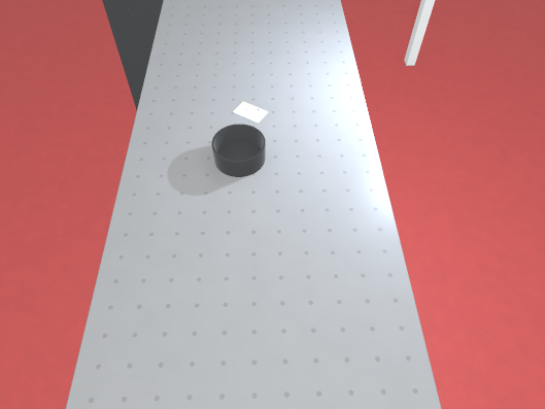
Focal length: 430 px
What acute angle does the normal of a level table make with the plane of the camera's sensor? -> 53°
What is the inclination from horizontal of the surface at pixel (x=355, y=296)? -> 0°
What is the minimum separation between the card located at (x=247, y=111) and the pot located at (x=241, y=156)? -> 7.0 cm
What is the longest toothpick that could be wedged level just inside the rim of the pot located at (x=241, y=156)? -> 12.1 cm
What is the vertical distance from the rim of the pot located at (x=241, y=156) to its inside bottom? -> 5.2 cm
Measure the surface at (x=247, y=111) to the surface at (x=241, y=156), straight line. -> 17.0 cm
